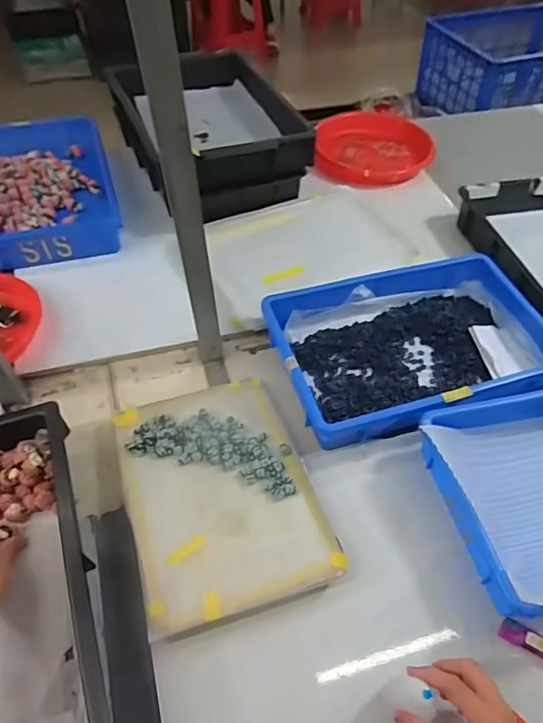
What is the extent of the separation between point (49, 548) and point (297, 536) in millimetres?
272

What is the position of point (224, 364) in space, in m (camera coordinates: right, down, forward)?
(-0.067, 0.013, 0.692)

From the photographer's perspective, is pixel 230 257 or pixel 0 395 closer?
pixel 0 395

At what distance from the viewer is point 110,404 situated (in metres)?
0.651

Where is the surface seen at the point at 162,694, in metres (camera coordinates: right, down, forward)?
(-0.103, 0.308, 0.379)

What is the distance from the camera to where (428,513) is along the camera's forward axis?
0.495 m

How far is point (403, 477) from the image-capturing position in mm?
531

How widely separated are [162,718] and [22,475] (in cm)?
30.0

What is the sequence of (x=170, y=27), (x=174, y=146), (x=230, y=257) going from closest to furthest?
(x=170, y=27)
(x=174, y=146)
(x=230, y=257)

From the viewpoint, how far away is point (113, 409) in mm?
641

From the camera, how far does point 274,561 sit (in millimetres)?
453

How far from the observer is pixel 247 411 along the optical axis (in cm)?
61.1

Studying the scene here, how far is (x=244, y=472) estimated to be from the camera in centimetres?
54.0

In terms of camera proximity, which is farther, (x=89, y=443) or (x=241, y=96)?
(x=241, y=96)

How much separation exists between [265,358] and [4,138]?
0.731 meters

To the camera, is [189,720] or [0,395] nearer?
[189,720]

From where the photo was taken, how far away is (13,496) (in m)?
0.517

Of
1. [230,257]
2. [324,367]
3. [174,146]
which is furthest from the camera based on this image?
[230,257]

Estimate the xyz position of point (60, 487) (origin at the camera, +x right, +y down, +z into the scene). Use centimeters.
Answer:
(-21.8, 13.5, 47.7)

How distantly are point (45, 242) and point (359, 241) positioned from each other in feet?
1.672

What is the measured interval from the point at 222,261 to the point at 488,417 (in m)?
0.469

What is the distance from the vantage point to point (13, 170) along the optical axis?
3.284 feet

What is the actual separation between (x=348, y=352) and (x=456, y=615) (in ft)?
1.242
